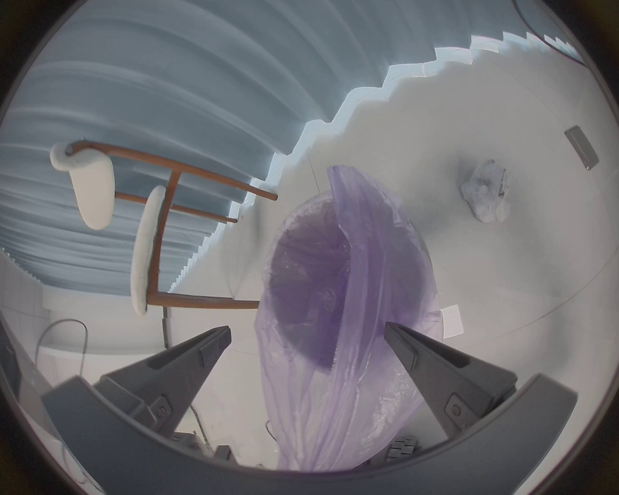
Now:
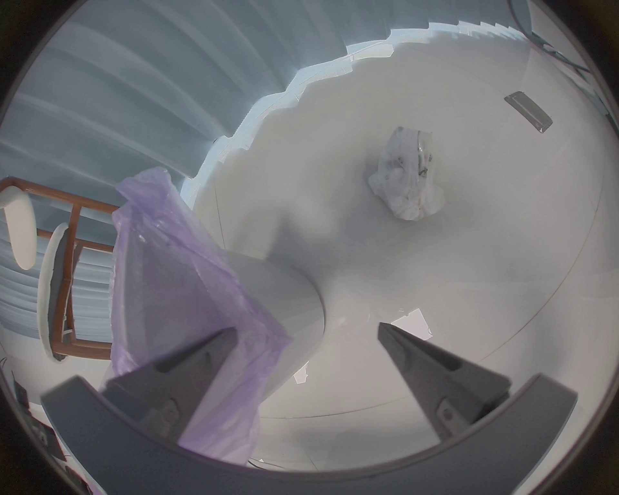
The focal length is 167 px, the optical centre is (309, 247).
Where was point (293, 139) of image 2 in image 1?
[395, 136]
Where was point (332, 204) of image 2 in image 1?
[431, 200]
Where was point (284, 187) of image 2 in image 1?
[389, 178]
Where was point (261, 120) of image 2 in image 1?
[357, 110]
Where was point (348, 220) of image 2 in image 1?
[443, 214]
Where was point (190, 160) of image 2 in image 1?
[285, 138]
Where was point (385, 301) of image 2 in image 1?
[461, 276]
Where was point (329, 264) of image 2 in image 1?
[425, 244]
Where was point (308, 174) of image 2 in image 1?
[411, 171]
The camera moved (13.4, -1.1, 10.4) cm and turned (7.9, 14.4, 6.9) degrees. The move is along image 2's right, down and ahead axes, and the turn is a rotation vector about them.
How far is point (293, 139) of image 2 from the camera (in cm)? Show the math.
In image 1: (395, 136)
Lens distortion: too large to triangulate
Depth ≈ 34.8 cm
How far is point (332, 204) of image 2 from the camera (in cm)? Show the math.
In image 1: (431, 200)
Lens distortion: too large to triangulate
Depth ≈ 28.1 cm
